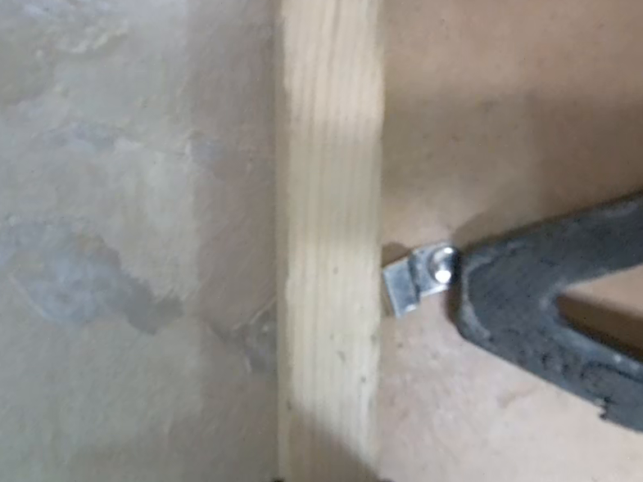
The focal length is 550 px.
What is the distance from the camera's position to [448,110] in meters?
0.096

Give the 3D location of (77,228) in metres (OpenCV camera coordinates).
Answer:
(-0.042, -0.002, 0.095)

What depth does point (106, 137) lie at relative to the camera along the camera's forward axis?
9.2 cm

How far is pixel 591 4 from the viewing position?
9.5 centimetres

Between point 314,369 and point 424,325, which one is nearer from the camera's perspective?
point 314,369

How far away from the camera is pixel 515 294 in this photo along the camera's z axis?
0.296 feet

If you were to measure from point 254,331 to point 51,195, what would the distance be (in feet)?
0.136

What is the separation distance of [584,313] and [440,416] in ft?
0.110

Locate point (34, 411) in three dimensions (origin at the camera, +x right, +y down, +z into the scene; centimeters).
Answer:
(-5.1, 2.8, 10.0)

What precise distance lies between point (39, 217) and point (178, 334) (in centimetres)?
3.0

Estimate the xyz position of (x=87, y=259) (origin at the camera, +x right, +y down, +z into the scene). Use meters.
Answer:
(-0.040, 0.003, 0.096)

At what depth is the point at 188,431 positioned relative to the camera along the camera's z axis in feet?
0.344

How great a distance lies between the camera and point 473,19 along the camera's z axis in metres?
0.093

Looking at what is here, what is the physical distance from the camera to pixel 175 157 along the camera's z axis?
0.094 metres

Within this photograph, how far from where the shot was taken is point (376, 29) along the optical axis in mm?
77

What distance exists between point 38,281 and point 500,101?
0.086 m

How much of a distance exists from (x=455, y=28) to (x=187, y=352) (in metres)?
0.072

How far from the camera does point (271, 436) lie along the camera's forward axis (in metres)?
0.107
